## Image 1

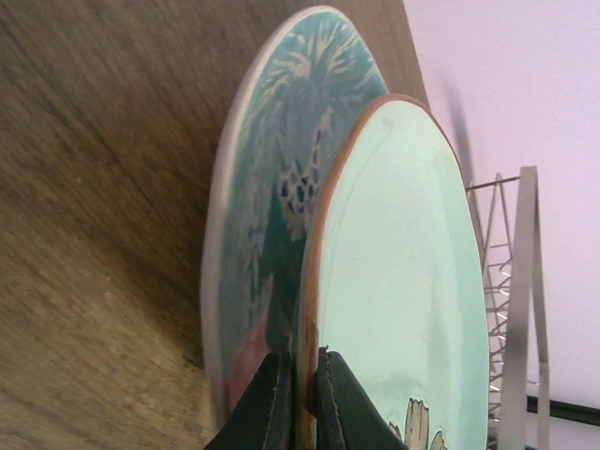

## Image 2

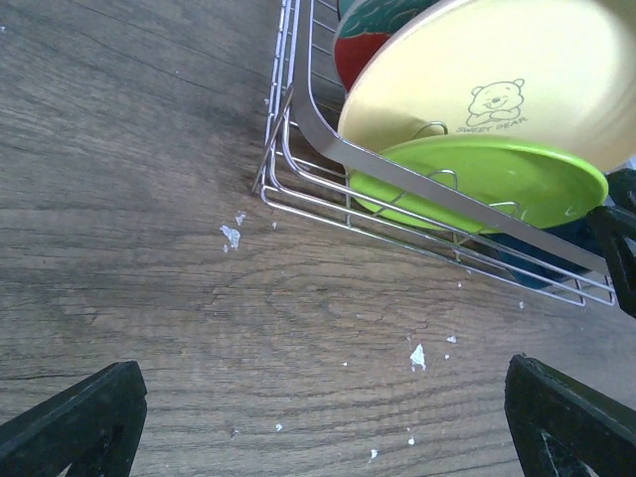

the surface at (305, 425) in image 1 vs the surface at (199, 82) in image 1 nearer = surface at (305, 425) in image 1
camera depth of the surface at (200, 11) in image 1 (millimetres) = 178
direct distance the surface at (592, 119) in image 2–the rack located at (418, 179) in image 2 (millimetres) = 159
